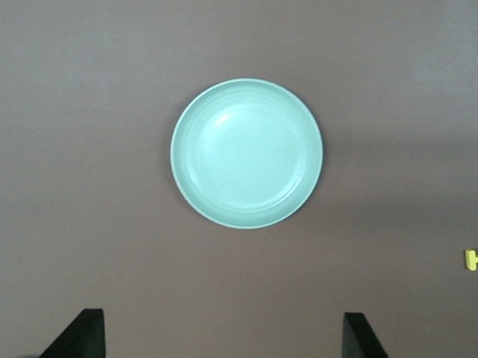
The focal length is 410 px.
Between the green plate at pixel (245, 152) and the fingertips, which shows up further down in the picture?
The fingertips.
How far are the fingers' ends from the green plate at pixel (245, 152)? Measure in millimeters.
~401 millimeters.
